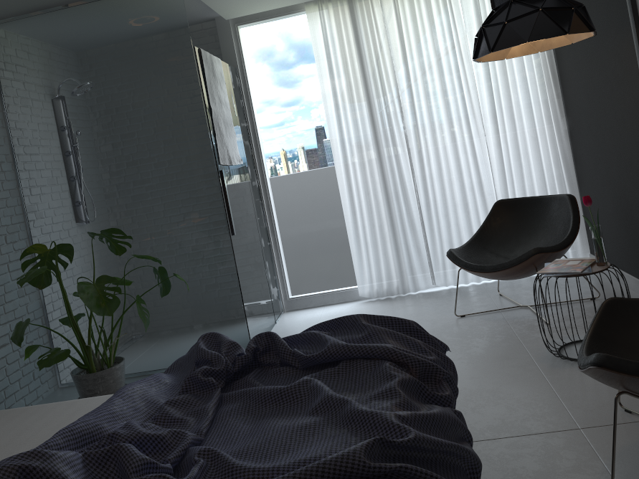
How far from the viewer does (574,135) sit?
4.79 metres

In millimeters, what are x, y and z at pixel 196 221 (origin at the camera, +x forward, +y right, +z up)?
(4193, -814, 122)

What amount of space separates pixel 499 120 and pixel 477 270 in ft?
5.09

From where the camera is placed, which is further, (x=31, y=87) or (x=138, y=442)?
(x=31, y=87)

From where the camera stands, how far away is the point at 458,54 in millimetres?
4943

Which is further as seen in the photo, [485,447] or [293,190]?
[293,190]

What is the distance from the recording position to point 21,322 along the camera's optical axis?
3432mm

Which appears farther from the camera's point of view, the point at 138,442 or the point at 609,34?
the point at 609,34

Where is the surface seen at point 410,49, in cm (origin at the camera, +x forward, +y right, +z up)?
(495, 73, 151)

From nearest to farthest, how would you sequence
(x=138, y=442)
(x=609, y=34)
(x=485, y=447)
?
1. (x=138, y=442)
2. (x=485, y=447)
3. (x=609, y=34)

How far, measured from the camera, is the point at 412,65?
4.97 m

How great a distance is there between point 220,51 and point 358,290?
233 cm

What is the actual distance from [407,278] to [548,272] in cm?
208

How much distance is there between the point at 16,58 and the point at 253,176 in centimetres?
195

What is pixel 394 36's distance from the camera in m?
4.97

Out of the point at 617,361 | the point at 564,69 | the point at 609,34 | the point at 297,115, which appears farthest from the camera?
the point at 297,115

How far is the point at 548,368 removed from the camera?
3.20m

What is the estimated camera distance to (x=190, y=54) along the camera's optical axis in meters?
4.04

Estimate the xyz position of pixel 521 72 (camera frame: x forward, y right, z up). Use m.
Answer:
(4.88, 1.58, 1.30)

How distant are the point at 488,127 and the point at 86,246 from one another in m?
3.16

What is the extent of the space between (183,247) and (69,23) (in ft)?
5.52

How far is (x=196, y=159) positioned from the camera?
4.13 meters

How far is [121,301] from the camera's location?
4332 millimetres
